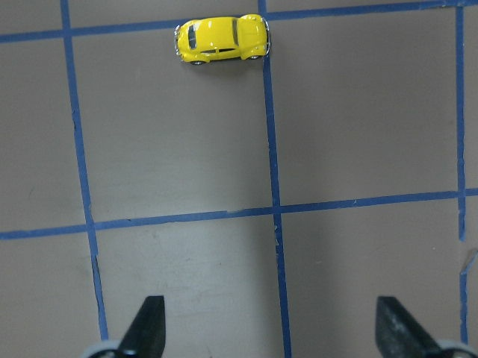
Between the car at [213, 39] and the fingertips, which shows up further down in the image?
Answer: the fingertips
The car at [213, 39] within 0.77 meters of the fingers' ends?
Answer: yes
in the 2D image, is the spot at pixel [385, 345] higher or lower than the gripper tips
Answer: lower
